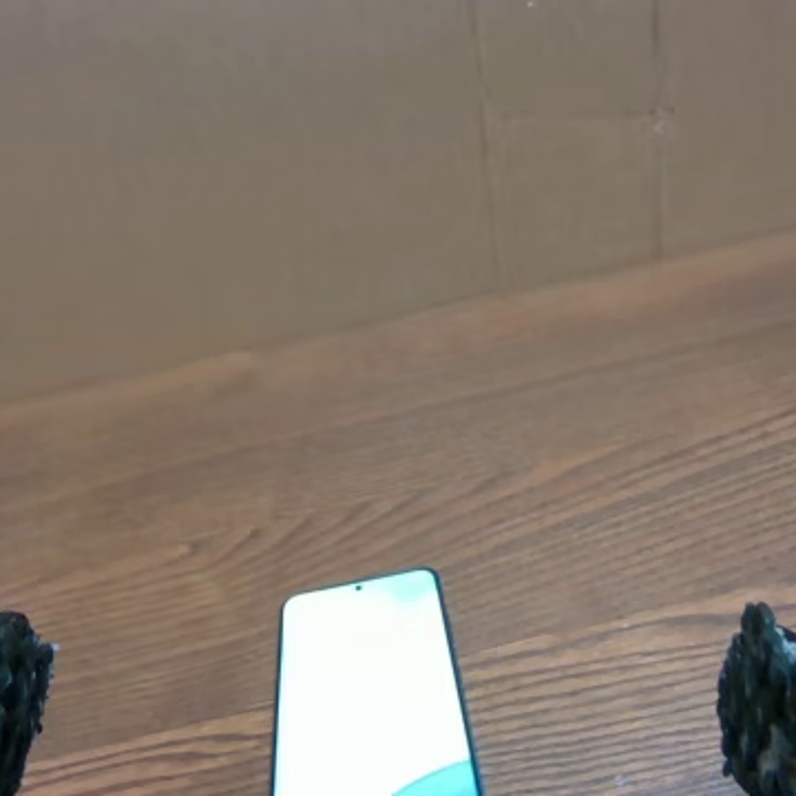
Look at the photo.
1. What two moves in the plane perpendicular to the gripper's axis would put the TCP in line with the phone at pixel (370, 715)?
0.8 centimetres left / 15.8 centimetres down.
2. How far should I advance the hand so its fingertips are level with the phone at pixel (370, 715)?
Approximately 12.3 centimetres.
